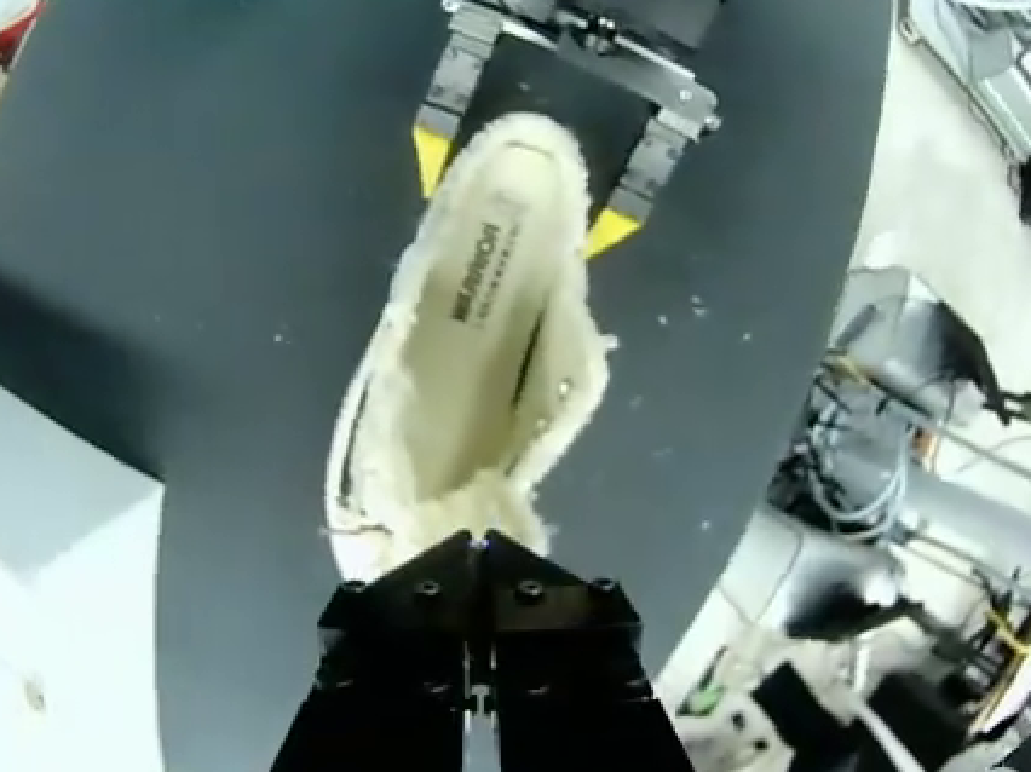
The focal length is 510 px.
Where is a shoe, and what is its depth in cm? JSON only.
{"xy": [490, 342], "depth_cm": 26.4}
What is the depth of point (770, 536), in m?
0.836
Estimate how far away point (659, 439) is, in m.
0.293
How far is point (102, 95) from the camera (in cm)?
24.6
